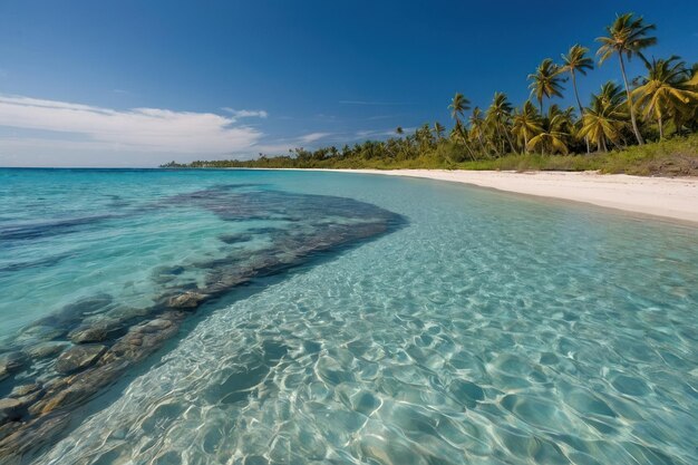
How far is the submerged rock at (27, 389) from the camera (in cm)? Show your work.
Edges: (9, 395), (41, 385)
Real size ≈ 36.0 cm
Size in pixels = sqrt((41 - 9)^2 + (395 - 385)^2) = 34 px
Focal length ≈ 310 px
Distance = focal length * real size / size in pixels = 310 * 36.0 / 34 = 328.2 cm
